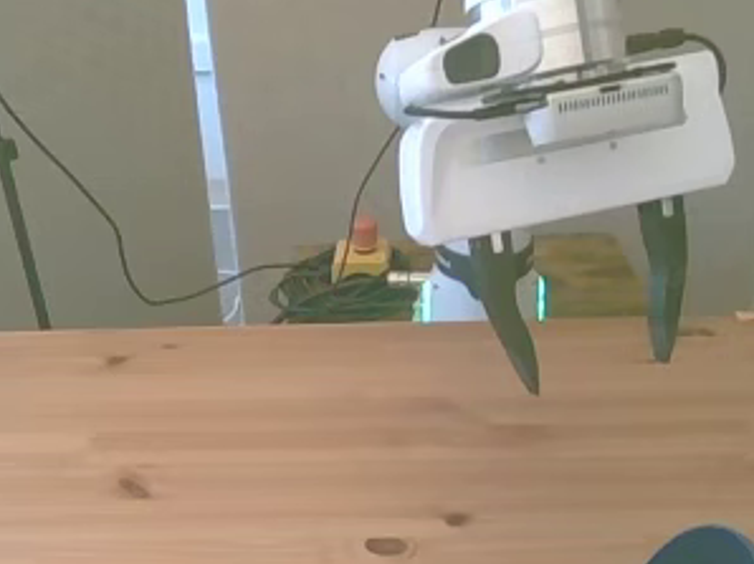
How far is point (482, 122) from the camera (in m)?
0.557
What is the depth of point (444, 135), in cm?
55.4
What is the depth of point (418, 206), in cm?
56.1
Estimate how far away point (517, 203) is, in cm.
57.2
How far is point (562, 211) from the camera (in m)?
0.578
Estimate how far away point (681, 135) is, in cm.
58.3
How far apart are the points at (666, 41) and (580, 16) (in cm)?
8.2
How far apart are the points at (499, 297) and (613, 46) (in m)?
0.150
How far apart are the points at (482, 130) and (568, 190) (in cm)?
6.2
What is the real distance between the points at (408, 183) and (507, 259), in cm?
7.3
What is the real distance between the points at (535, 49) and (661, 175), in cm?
11.2
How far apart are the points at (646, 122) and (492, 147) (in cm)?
9.5
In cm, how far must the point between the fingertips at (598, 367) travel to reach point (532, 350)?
5.0
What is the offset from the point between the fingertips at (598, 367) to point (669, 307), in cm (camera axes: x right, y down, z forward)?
4.0, -3.7, -1.0
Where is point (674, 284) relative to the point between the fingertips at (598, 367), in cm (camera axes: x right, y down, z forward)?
4.3, -5.0, -1.1
